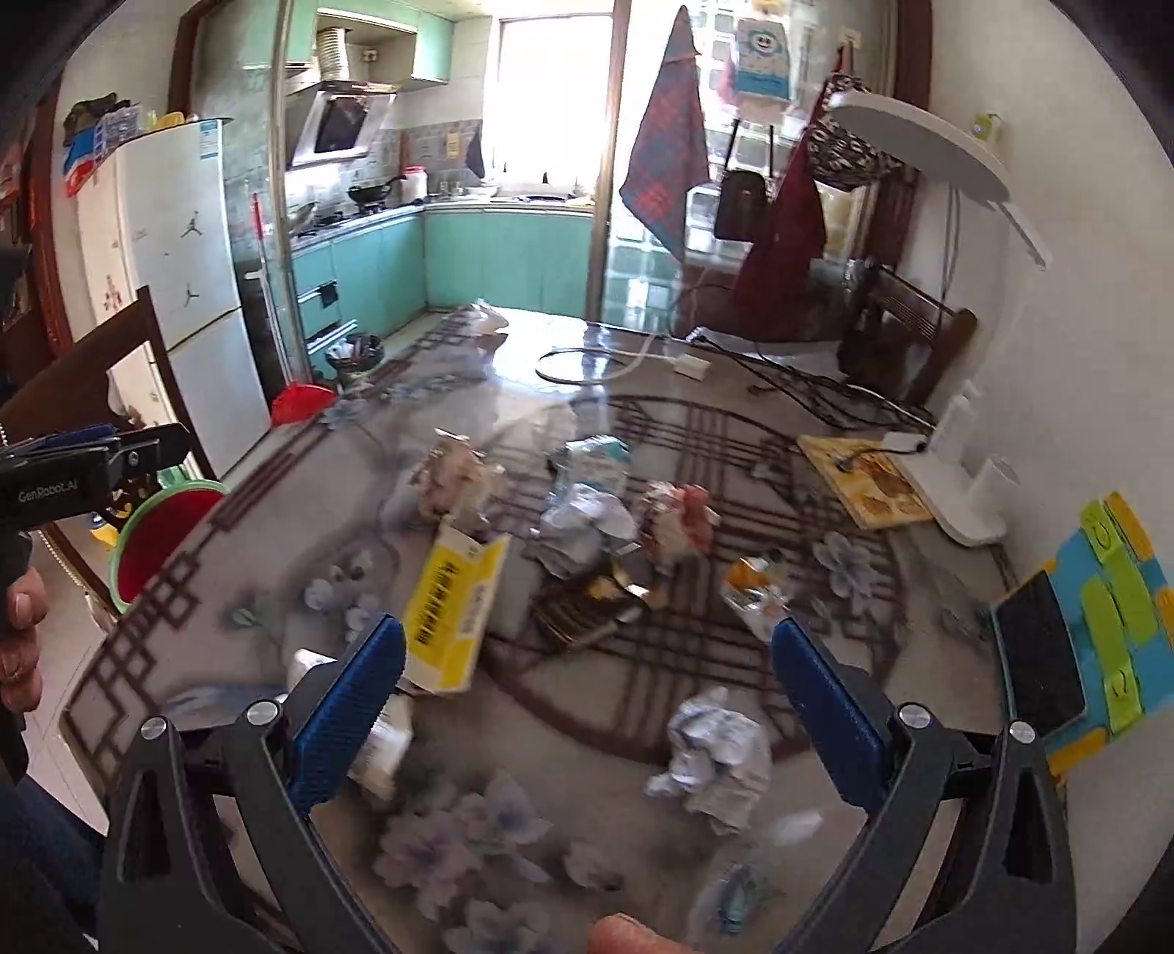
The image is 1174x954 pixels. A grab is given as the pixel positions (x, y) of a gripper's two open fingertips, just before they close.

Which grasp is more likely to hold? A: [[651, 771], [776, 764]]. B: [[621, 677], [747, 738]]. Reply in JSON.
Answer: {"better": "A", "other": "finger_hits_object"}

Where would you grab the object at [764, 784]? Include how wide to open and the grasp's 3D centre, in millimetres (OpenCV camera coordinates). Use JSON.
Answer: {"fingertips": [[646, 727], [779, 795]], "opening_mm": 89, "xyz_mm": [68, 147, 209]}

